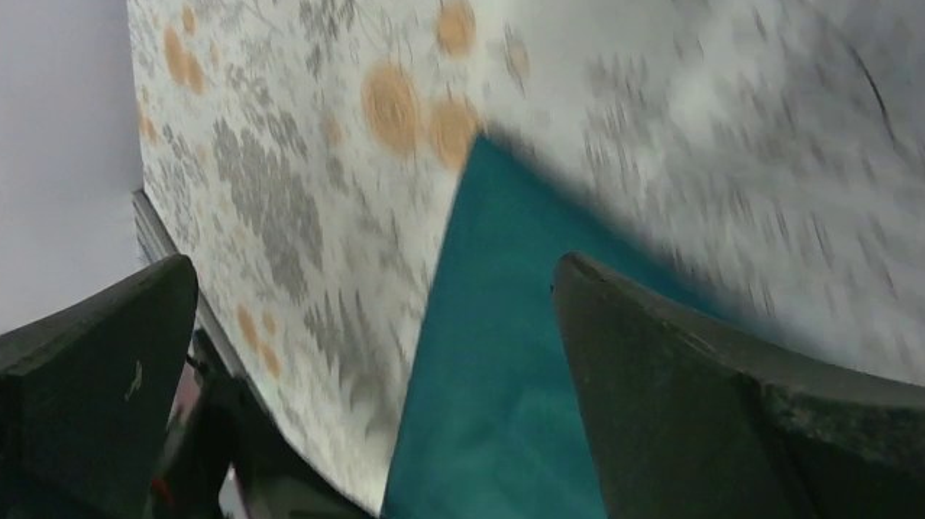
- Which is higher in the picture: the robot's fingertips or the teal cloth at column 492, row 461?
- the robot's fingertips
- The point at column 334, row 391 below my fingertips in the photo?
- yes
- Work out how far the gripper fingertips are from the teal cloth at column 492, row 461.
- 14.9 cm
